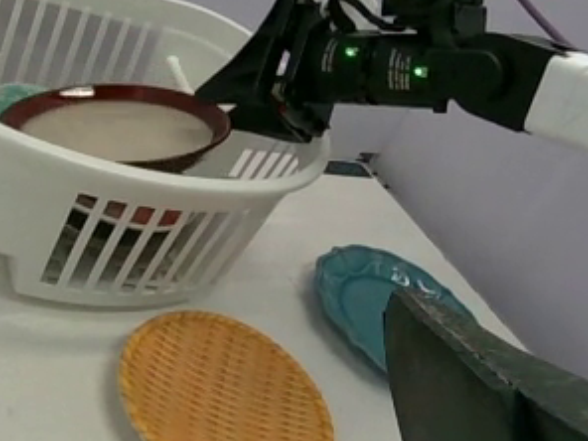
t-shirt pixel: not found
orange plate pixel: (229, 406)
